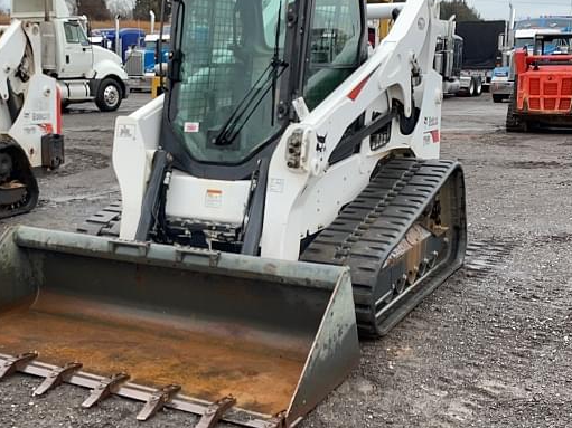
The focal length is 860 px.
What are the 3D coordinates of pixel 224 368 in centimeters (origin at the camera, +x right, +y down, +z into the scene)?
(-31, 78, 437)

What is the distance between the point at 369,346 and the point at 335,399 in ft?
2.56

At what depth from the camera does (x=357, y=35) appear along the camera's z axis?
5.92 m

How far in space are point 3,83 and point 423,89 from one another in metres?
4.61

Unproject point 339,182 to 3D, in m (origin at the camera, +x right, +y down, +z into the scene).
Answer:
(0.34, -0.20, 5.50)

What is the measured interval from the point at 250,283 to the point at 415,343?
117 centimetres

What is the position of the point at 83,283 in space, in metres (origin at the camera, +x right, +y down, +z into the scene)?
(-1.20, 0.41, 5.06)

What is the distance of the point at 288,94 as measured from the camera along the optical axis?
519cm

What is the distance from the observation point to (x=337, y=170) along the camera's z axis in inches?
214

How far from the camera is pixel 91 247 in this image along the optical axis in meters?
4.84

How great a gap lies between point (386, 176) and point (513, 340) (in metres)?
1.48

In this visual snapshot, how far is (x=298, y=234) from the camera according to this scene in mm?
4979

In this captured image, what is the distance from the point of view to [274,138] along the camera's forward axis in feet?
17.0

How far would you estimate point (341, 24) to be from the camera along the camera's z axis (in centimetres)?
568

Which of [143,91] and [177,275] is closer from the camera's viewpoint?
[177,275]

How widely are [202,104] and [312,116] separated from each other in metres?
0.87

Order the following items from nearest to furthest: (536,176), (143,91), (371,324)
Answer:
(371,324) < (536,176) < (143,91)

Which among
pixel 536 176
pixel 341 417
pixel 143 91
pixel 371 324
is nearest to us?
pixel 341 417

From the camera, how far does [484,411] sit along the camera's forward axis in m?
4.18

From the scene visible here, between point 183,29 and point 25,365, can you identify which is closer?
point 25,365

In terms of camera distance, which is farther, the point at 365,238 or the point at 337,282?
the point at 365,238

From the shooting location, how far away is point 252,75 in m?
5.31

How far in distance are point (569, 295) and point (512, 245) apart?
5.17 feet
